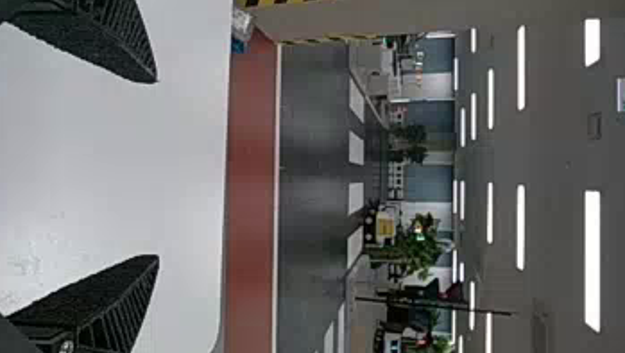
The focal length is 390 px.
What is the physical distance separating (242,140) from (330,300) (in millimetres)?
3552

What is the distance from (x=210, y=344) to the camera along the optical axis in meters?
0.548

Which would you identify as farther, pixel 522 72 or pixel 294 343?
pixel 522 72

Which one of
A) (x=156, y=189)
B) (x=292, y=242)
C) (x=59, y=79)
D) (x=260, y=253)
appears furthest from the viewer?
(x=292, y=242)

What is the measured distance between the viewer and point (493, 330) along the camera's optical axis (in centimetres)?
739.4

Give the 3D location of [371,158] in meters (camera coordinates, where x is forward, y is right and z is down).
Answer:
(10.003, 1.506, -0.462)

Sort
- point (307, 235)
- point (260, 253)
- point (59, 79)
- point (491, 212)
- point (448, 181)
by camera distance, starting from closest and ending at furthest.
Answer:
point (59, 79) → point (260, 253) → point (307, 235) → point (491, 212) → point (448, 181)

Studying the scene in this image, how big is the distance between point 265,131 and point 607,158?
2.882m

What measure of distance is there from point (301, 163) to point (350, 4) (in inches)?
73.53

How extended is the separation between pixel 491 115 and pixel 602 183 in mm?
4968

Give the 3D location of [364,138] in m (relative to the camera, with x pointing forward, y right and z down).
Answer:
(8.693, 1.151, -0.842)

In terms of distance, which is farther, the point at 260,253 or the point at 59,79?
the point at 260,253

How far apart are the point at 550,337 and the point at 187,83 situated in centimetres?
532.7

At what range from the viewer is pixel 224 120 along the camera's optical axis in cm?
58.0

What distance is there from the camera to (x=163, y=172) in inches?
17.45

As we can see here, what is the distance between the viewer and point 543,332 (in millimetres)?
4741

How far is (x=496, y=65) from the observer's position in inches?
305.61

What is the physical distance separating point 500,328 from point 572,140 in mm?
4193

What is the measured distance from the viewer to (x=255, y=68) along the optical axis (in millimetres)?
2710

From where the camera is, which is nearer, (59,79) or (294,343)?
(59,79)

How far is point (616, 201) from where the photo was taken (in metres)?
3.156

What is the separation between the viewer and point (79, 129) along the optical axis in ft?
1.082

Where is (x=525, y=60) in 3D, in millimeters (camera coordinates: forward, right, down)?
(5783, 3183, -1742)
